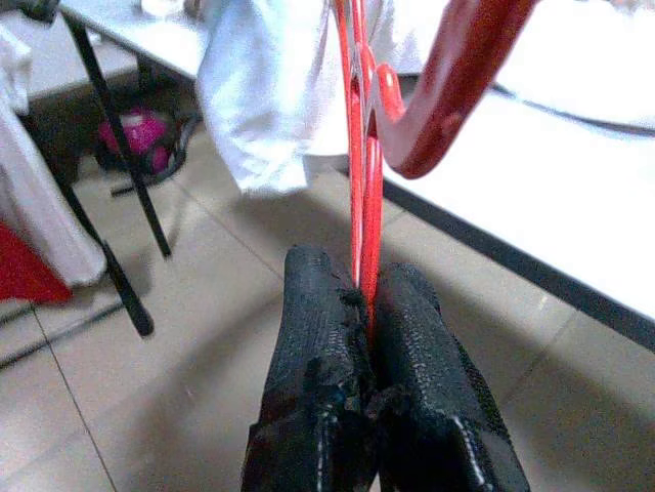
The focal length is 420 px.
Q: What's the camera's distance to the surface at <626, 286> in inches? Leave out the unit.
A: 7.5
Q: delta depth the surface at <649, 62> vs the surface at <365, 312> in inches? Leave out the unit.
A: 8.2
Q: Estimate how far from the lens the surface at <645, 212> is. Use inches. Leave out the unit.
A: 8.6
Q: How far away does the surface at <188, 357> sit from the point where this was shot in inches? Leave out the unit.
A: 36.8
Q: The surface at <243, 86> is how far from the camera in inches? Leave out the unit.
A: 9.7
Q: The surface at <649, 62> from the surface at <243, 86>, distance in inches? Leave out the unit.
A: 10.9
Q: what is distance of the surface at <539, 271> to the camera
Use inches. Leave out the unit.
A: 8.3
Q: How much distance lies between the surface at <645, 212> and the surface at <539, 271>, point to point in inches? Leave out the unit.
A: 2.7
